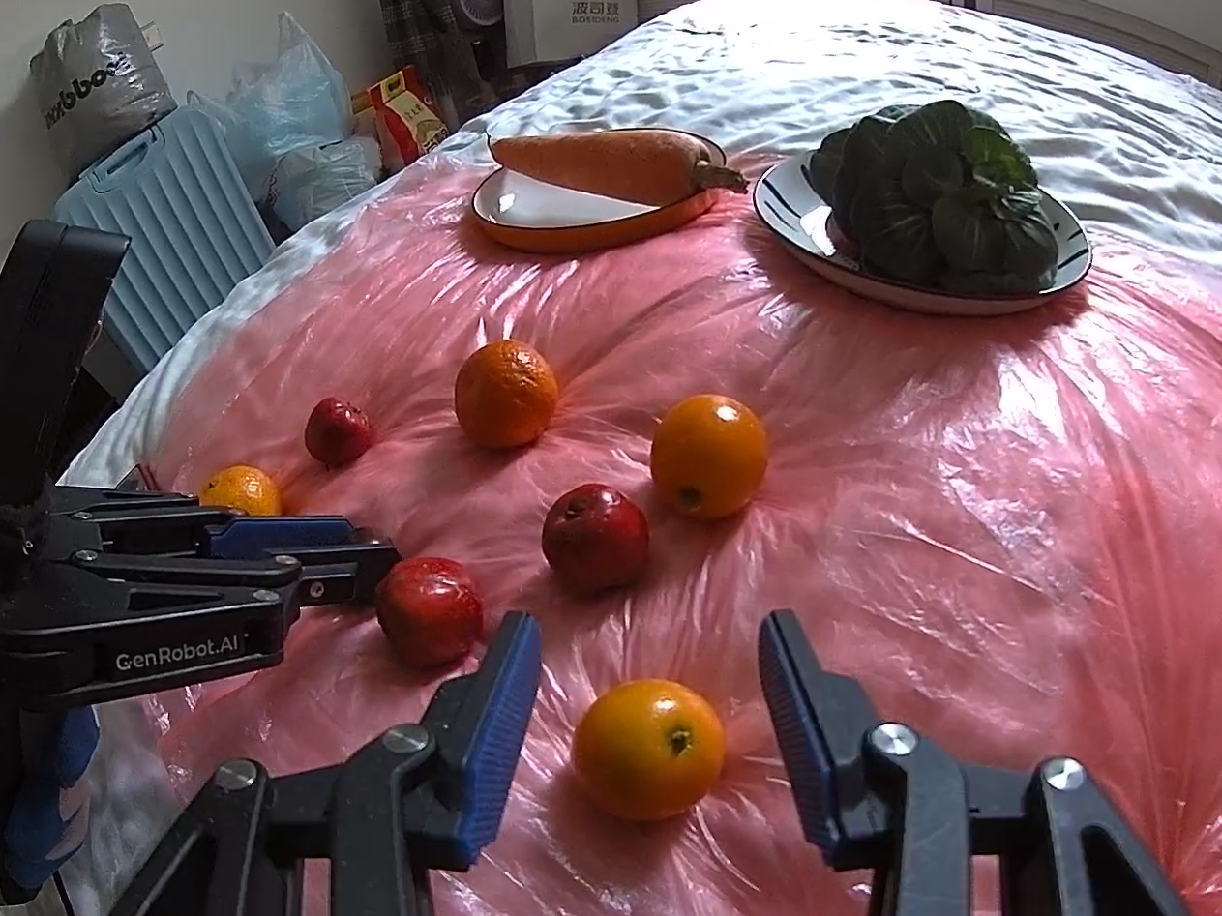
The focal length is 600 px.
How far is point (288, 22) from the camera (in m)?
1.01
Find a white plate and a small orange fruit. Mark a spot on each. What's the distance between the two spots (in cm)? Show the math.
White plate: pixel (788, 203), depth ~ 32.2 cm
Small orange fruit: pixel (508, 387), depth ~ 22.3 cm
Gap across the image ~ 18.6 cm
Depth gap = 32.2 - 22.3 = 9.9 cm
Distance = sqrt(gap across the image**2 + depth gap**2) = sqrt(18.6**2 + 9.9**2) = 21.1 cm
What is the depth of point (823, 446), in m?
0.20
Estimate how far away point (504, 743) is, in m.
0.09
